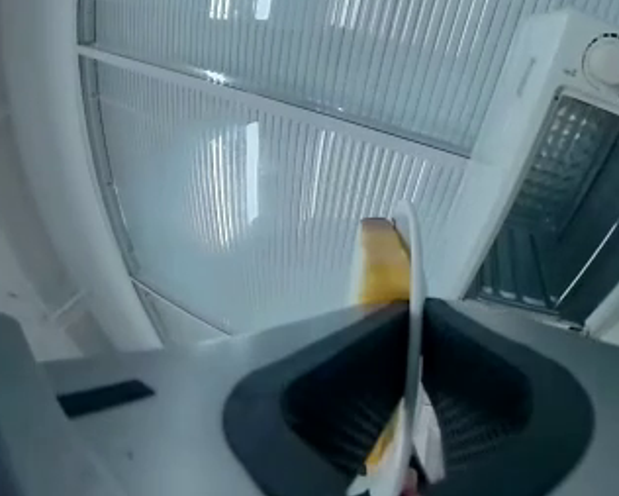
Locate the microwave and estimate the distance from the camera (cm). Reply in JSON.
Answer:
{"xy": [598, 195], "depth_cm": 33.7}

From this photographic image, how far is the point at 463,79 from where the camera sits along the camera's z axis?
41.3 centimetres

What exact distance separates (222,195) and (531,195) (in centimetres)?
79.5

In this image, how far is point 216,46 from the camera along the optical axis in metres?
0.599

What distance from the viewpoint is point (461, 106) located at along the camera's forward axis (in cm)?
44.8

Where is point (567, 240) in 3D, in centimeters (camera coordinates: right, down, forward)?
(46.9, 1.8, 42.5)

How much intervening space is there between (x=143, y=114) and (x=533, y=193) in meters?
1.062

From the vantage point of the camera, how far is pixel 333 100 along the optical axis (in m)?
0.557

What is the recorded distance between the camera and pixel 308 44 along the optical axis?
504 mm

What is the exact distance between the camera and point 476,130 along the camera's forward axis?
461 millimetres

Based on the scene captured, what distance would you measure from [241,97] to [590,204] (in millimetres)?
765

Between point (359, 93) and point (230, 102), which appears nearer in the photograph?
point (359, 93)

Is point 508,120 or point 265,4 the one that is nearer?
point 508,120

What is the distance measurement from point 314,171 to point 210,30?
41.4cm

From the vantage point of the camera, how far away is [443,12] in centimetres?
35.6

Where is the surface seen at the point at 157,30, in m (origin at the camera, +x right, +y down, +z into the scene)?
(-0.444, -0.517, 0.649)

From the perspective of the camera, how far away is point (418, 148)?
1.744ft

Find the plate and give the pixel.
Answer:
[416, 265]

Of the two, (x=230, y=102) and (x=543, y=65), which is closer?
(x=543, y=65)
